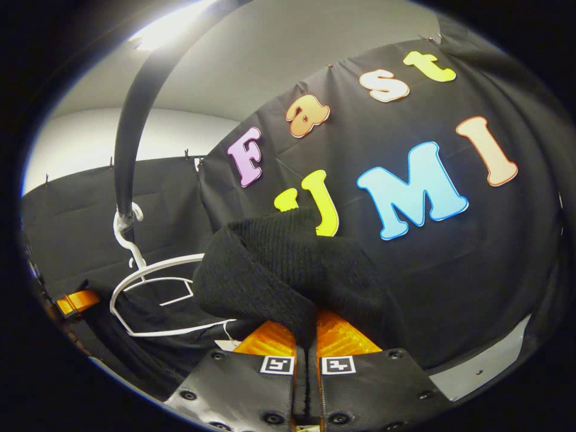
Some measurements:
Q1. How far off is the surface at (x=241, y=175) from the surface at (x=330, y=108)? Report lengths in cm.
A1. Just about 62.5cm.

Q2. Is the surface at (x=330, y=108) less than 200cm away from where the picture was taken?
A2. yes

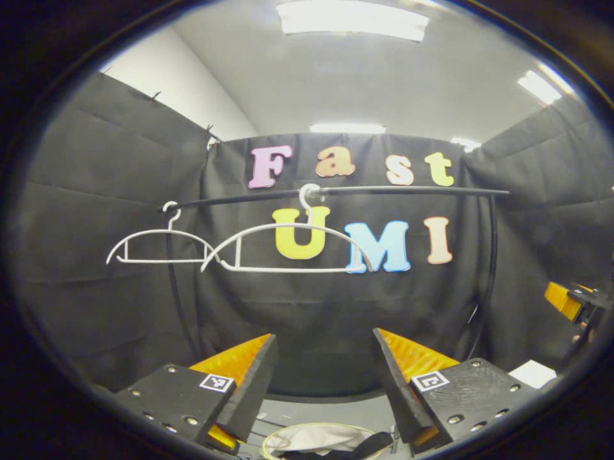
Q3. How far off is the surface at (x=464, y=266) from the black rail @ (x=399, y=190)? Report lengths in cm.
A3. Just about 96.6cm.

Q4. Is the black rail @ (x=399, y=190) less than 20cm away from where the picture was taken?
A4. no

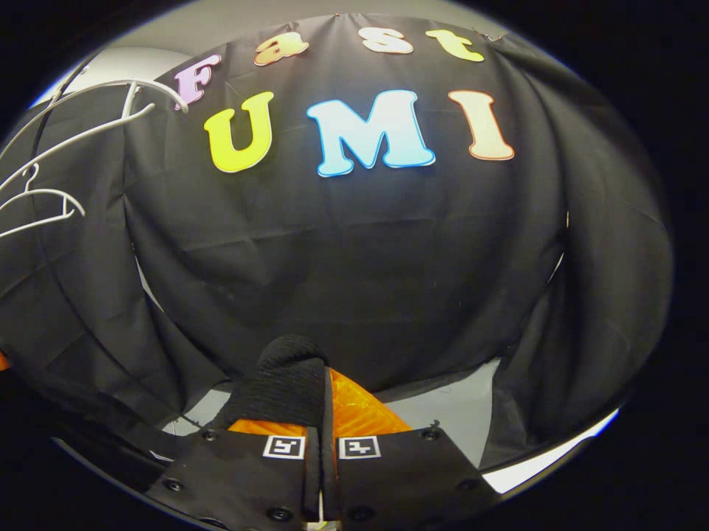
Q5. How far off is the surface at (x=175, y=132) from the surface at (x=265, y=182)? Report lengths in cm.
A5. Just about 51.0cm.

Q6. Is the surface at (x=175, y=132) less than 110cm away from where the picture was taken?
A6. yes

